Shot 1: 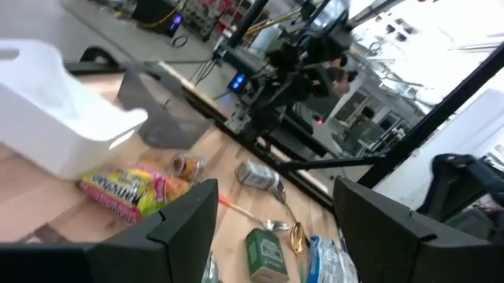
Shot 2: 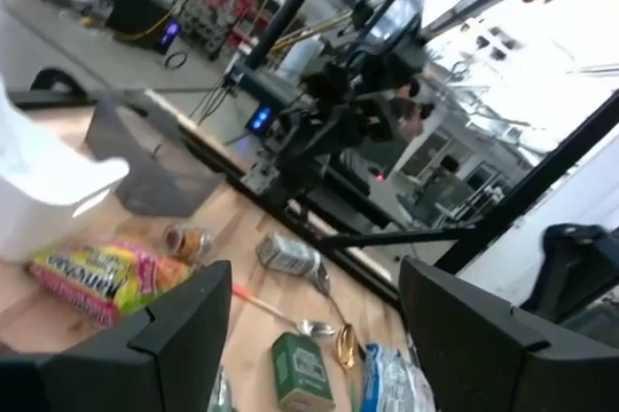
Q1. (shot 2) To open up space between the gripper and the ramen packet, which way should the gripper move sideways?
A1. Right.

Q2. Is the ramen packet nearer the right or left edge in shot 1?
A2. Left.

